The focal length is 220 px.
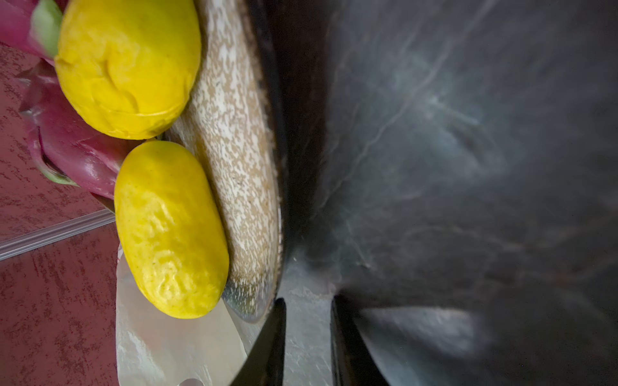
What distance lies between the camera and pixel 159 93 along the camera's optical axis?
7.9 centimetres

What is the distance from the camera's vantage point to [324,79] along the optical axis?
0.204ft

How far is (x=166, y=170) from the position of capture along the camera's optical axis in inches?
4.24

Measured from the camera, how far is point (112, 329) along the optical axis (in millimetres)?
617

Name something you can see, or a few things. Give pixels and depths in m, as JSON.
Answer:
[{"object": "speckled plate", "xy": [234, 134], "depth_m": 0.083}]

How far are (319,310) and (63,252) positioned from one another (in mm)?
899

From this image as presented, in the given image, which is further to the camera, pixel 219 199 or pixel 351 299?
pixel 219 199

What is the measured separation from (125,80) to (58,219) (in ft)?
2.751

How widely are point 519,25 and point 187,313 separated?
0.522 feet

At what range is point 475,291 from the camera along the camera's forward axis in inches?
1.96

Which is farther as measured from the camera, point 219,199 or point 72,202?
point 72,202

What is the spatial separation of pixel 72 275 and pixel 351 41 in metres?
0.930

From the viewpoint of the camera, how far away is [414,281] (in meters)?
0.061

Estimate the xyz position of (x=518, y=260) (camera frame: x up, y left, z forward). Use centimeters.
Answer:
(-1.3, -4.1, 4.2)

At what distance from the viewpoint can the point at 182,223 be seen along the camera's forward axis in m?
0.109

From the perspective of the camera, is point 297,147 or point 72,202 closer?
point 297,147

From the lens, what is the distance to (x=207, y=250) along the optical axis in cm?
11.6

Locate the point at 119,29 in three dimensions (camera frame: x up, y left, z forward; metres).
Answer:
(0.046, 0.058, 0.067)
